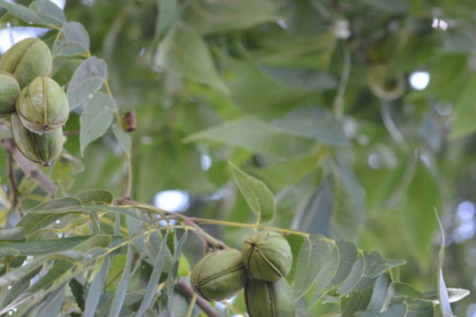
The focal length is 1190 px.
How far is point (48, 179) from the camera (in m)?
0.838
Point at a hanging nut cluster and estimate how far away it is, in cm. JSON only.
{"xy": [22, 100], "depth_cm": 69.4}
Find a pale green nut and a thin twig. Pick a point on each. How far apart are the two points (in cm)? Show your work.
Pale green nut: at (270, 306), depth ≈ 72.3 cm
Thin twig: at (183, 219), depth ≈ 72.7 cm
Difference across the image ≈ 7.4 cm
Depth difference = 72.7 − 72.3 = 0.4 cm
Straight-line distance = √(difference across the image² + depth difference²) = √(7.4² + 0.4²) = 7.4 cm
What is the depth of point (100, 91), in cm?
80.5
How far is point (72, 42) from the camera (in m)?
0.776
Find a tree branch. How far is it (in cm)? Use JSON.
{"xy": [52, 189], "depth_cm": 82.8}
